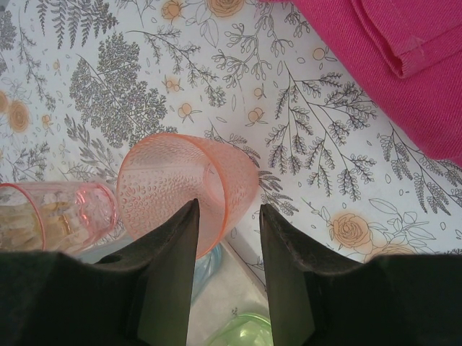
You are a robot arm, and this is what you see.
**To place the magenta cloth located at column 398, row 46 at the green tumbler located at column 249, row 329, which direction across the image would it travel, left or right?
A) right
B) left**
B)

**To reach where the magenta cloth located at column 398, row 46 sits, must the green tumbler located at column 249, row 329 move closer to the camera or farther from the camera?
A) farther
B) closer**
B)

**Down or up in the picture: which way must the magenta cloth located at column 398, row 46 go to end up at the green tumbler located at column 249, row 329?
A) up
B) down**
B)

